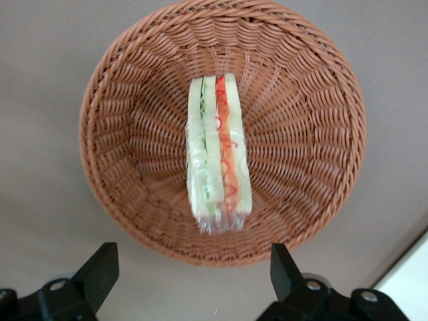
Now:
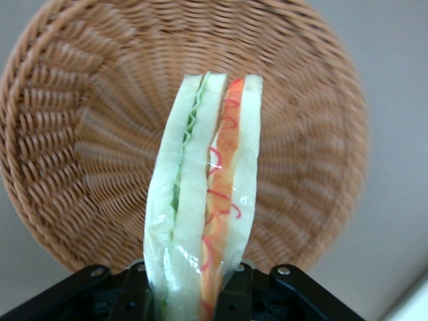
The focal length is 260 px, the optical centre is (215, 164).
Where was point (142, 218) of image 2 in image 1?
[184, 196]
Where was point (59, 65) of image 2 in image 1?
[123, 81]
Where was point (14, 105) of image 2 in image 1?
[94, 114]
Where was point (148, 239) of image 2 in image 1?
moved
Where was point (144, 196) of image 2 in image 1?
[185, 178]
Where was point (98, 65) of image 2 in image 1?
[148, 76]
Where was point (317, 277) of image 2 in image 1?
[325, 239]
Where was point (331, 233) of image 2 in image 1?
[336, 201]
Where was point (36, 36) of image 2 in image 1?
[110, 61]
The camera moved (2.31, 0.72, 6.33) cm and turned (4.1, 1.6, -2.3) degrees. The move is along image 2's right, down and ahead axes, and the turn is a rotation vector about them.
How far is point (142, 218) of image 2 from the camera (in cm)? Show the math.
In image 1: (184, 196)
Lens distortion: small
Corrected for the turn = (184, 196) rotated by (-4.1, -1.6, 2.3) degrees = (175, 214)
Shift in x = 175 − 142 = 33 px
Pixels from centre = 175 − 215 = -40 px
Depth = (focal length × move right − pixels from centre × move ahead) / shift = (260 × 2.31 − (-40) × 6.33) / 33 = (600.6 − (-253.2)) / 33 = 853.8 / 33 = 25.9 cm
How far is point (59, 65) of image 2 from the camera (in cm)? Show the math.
In image 1: (123, 81)
Lens distortion: small
Corrected for the turn = (123, 81) rotated by (-4.1, -1.6, 2.3) degrees = (120, 97)
Shift in x = 120 − 59 = 61 px
Pixels from centre = 120 − 215 = -95 px
Depth = (focal length × move right − pixels from centre × move ahead) / shift = (260 × 2.31 − (-95) × 6.33) / 61 = (600.6 − (-601.35)) / 61 = 1201.95 / 61 = 19.7 cm
